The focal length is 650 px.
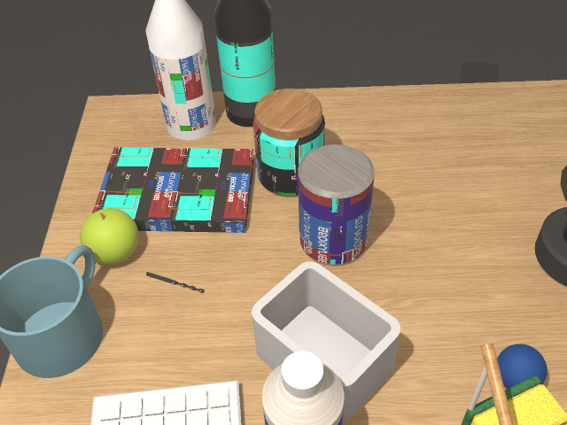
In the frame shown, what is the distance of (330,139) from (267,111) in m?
0.141

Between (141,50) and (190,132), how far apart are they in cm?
158.1

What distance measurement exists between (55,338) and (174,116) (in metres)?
0.333

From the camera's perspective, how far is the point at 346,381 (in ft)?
1.721

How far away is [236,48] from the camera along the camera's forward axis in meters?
0.753

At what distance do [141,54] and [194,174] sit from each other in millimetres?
1633

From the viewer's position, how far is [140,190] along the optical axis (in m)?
0.743

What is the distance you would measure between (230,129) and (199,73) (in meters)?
0.098

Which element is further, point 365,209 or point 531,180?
point 531,180

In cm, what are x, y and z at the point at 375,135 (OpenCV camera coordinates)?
(11.6, -9.7, 82.1)

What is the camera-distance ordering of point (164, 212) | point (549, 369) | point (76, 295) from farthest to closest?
point (164, 212)
point (76, 295)
point (549, 369)

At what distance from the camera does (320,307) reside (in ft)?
2.091

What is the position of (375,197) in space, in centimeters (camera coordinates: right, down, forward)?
(10.6, -1.7, 74.9)

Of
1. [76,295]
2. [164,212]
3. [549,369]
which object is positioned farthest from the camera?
[164,212]

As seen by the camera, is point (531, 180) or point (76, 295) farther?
point (531, 180)

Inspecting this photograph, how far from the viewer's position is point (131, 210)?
2.374ft

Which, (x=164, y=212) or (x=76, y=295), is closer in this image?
(x=76, y=295)

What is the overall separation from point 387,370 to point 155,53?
43.1 centimetres

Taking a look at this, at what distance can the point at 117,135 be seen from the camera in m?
0.837

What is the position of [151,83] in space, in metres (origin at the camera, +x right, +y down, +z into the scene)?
(-0.434, -0.425, 2.145)

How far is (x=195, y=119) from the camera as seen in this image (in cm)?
80.5

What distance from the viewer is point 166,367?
0.612m

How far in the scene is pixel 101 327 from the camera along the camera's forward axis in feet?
2.089
